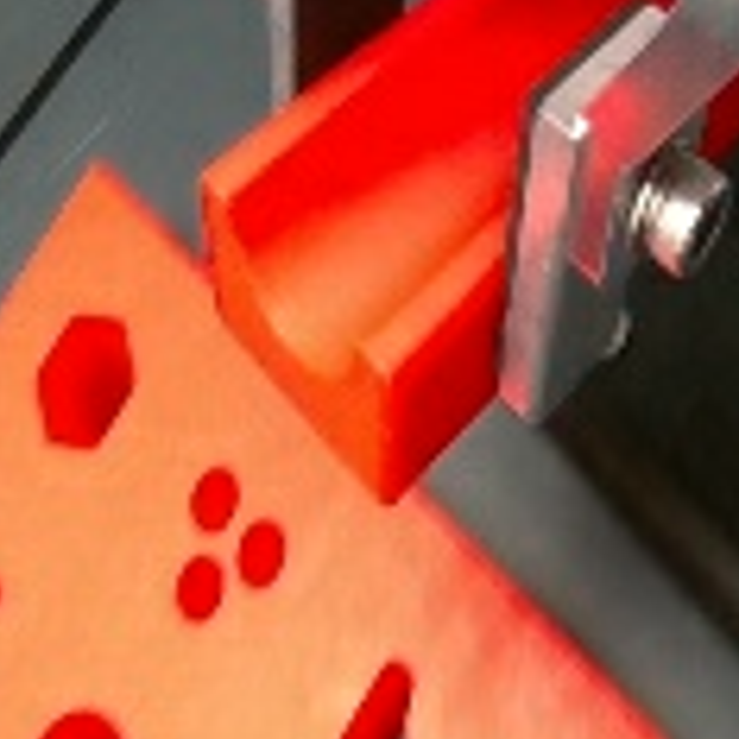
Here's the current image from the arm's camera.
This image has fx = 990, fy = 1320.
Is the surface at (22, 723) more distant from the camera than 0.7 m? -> No
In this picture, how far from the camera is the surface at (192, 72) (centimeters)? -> 39.6 cm
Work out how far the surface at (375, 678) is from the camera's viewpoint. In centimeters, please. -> 26.7 cm
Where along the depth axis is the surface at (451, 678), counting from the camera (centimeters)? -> 26.0 cm
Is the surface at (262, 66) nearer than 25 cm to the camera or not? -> No
